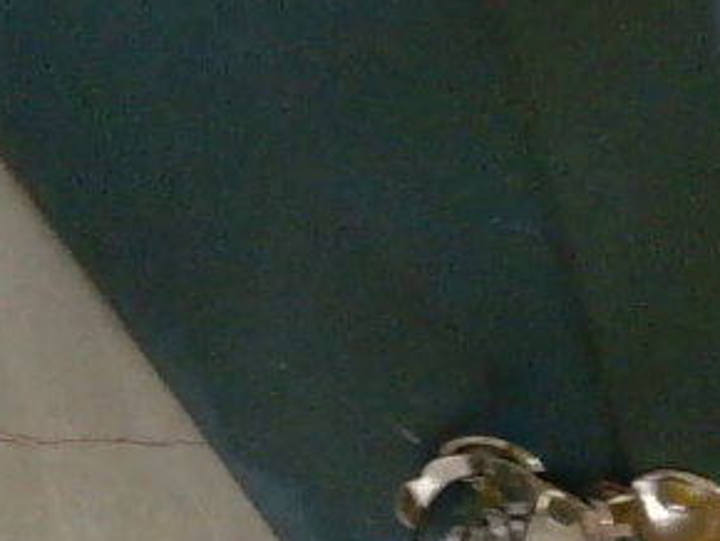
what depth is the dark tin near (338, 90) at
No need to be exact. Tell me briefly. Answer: Estimated at 3 in.
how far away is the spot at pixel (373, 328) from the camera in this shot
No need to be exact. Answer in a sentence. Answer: The depth is 4 in.
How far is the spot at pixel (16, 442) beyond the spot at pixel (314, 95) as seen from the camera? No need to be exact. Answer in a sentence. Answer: The gap is 1 in.
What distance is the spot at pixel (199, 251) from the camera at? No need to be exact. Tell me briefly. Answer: 4 in, roughly.
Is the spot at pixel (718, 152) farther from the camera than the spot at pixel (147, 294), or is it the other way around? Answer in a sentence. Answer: The more distant is the spot at pixel (147, 294).
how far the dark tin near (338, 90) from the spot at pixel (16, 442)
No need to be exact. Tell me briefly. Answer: 2 in or so.
